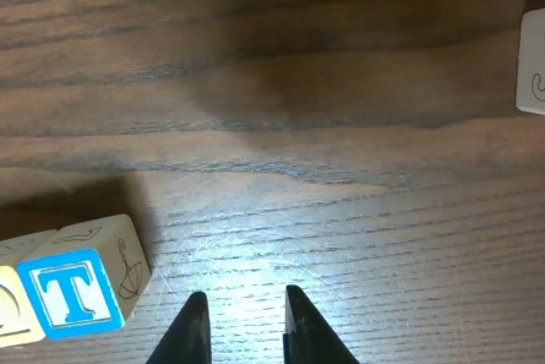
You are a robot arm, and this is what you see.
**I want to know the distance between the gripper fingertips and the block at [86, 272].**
~58 mm

